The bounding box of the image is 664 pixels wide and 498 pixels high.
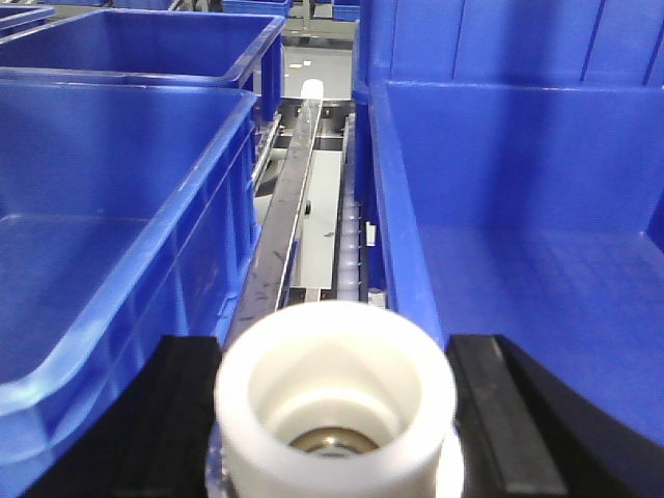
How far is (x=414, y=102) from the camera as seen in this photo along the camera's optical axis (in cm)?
51.6

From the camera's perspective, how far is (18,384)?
0.165 metres

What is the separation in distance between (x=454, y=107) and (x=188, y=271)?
32.7cm

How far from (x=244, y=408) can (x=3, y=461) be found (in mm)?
128

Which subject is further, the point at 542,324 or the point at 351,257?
the point at 351,257

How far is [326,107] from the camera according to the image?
3.318ft

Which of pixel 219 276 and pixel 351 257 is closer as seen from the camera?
pixel 219 276

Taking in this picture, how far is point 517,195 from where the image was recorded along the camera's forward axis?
0.559 m

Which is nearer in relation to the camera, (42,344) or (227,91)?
(42,344)

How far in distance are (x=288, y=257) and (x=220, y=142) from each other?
0.185 metres

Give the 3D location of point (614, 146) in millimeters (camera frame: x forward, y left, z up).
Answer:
(524, -288, 87)

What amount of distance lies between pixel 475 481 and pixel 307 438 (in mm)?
35

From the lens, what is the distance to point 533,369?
0.314ft

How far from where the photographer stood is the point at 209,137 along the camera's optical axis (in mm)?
512

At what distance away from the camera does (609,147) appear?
525 millimetres

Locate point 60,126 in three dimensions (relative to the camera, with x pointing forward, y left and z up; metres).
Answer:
(0.519, 0.272, 0.107)

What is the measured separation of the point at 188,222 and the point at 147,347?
7.6 cm

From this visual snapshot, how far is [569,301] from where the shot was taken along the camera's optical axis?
0.473 metres

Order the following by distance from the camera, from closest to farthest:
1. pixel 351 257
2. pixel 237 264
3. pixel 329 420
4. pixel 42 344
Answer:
pixel 329 420 < pixel 42 344 < pixel 237 264 < pixel 351 257

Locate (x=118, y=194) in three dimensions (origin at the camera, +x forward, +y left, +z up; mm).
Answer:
(557, 229, 41)

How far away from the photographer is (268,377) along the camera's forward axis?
0.327ft

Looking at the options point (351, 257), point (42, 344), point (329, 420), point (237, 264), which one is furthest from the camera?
point (351, 257)

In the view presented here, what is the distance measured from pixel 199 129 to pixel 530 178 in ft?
1.141
